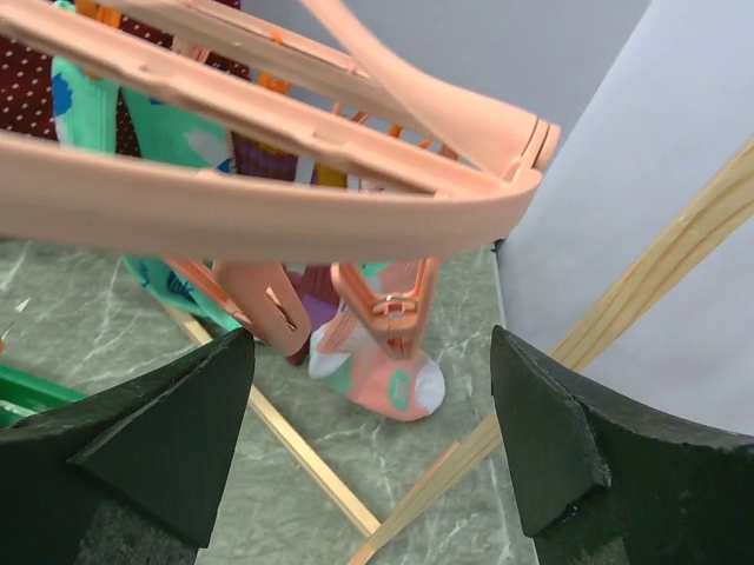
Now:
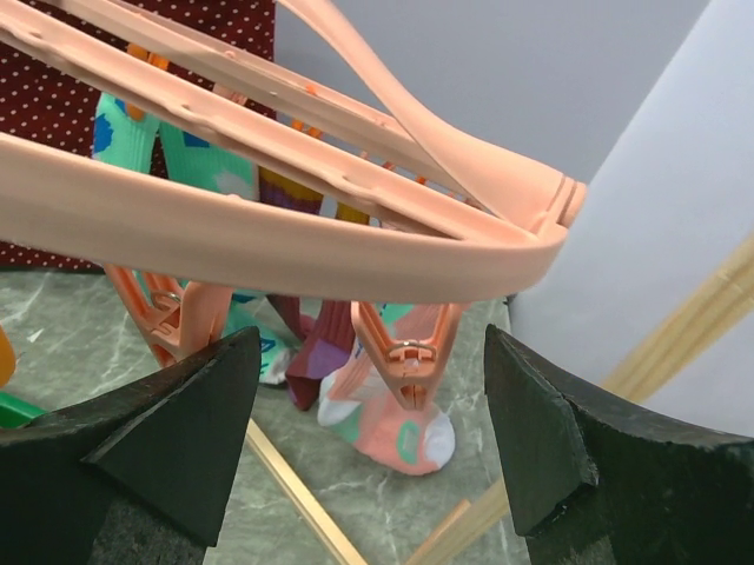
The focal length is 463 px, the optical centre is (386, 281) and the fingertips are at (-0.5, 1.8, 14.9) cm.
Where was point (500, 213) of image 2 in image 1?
[474, 161]
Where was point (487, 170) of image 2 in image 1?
[461, 118]
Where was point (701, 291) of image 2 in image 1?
[664, 236]
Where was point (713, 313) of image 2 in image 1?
[674, 259]
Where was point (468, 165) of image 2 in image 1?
[442, 114]
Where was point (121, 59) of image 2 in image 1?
[70, 20]
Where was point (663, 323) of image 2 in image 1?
[627, 270]
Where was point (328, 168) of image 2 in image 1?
[297, 127]
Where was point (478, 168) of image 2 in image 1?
[452, 117]
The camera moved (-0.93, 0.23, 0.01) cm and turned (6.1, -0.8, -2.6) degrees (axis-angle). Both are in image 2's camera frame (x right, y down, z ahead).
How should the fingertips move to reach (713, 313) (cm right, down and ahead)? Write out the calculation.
Match in image 1: (674, 259)
Lens distortion: small
Corrected for the turn = (674, 259) rotated by (-6.1, 0.8, 2.6) degrees = (683, 322)
Shift in x = 683 − 713 = -30 px
Pixels from centre = 683 − 386 = 297 px
Depth = (focal length × move right − pixels from centre × move ahead) ÷ shift = (463 × (-0.93) − 297 × 0.01) ÷ (-30) = (-430.59 − 2.97) ÷ (-30) = -433.56 ÷ (-30) = 14.5 cm
Right of the camera ≈ 10.4 cm
Down from the camera ≈ 1.0 cm
From the fingertips = (right, down, depth) − fingertips = (10.4, 1.0, 14.5) − (-0.5, 1.8, 14.9) = (10.9, -0.8, -0.4) cm
Between the fingers? no
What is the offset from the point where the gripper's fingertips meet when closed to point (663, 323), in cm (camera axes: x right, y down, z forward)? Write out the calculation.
Match in image 1: (627, 270)
Lens distortion: small
Corrected for the turn = (627, 270) rotated by (-6.1, 0.8, 2.6) degrees = (635, 331)
Shift in x = 635 − 663 = -28 px
Pixels from centre = 635 − 386 = 249 px
Depth = (focal length × move right − pixels from centre × move ahead) ÷ shift = (463 × (-0.93) − 249 × 0.01) ÷ (-28) = (-430.59 − 2.49) ÷ (-28) = -433.08 ÷ (-28) = 15.5 cm
Right of the camera = (x − centre x) × depth ÷ focal length = (663 − 386) × 15.5 ÷ 463 = 9.3 cm
Down from the camera = (y − centre y) × depth ÷ focal length = (323 − 281) × 15.5 ÷ 463 = 1.4 cm
From the fingertips = (right, down, depth) − fingertips = (9.3, 1.4, 15.5) − (-0.5, 1.8, 14.9) = (9.8, -0.4, 0.6) cm
Between the fingers? no
